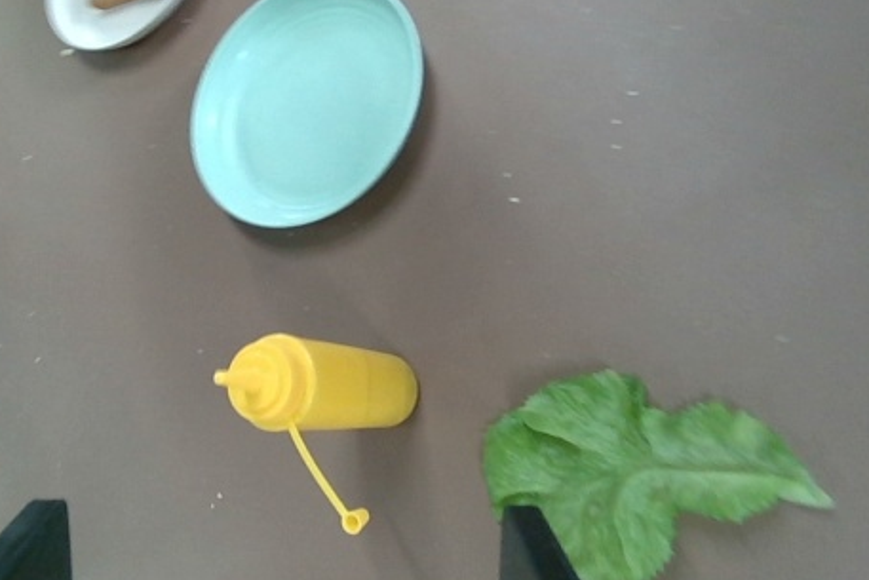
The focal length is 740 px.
1. Which of the green lettuce leaf at pixel (605, 461) or the yellow squeeze bottle at pixel (288, 383) does not have the other one to its left, from the camera's view?
The yellow squeeze bottle.
2. Which of the image's two halves, right or left, should you print if you want the yellow squeeze bottle at pixel (288, 383) in the print?
Left.
3. If we cropped this photo down to only its left half, would the green lettuce leaf at pixel (605, 461) still be in it?
No.
